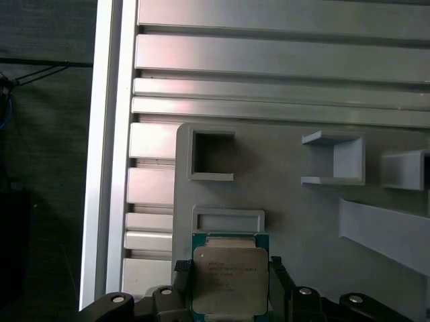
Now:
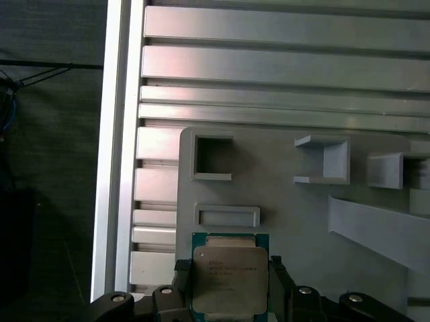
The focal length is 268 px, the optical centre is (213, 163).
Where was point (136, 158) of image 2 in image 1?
[129, 157]
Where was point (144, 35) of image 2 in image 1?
[137, 23]
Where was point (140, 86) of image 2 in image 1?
[133, 79]
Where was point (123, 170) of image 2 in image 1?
[114, 171]
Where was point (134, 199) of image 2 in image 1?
[126, 202]
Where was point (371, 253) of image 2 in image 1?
[386, 260]
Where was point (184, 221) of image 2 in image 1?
[181, 225]
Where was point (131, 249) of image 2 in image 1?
[123, 256]
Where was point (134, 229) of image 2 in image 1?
[126, 234]
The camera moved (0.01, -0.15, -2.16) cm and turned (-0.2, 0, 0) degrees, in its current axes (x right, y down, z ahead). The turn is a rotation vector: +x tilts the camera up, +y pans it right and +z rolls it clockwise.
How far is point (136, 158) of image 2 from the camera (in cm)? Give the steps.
Match in image 1: (129, 157)
Lens distortion: small
With the camera's turn undone = (129, 157) rotated by (0.2, 0, 0) degrees = (129, 156)
Disparity in x = 129 - 136 = -7 px, too small to triangulate
Depth by eye ≈ 25.7 cm
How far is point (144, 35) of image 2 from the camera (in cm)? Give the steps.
Match in image 1: (137, 23)
Lens distortion: small
With the camera's turn undone = (137, 23) rotated by (0.2, 0, 0) degrees = (137, 22)
Disparity in y = 22 - 35 = -13 px
Pixels from centre = 22 - 163 = -141 px
Depth = (focal length * move down - pixels from centre * move ahead) / disparity = (268 * (-0.15) - (-141) * (-2.16)) / (-13) = (-40.2 - 304.56) / (-13) = -344.76 / (-13) = 26.5 cm
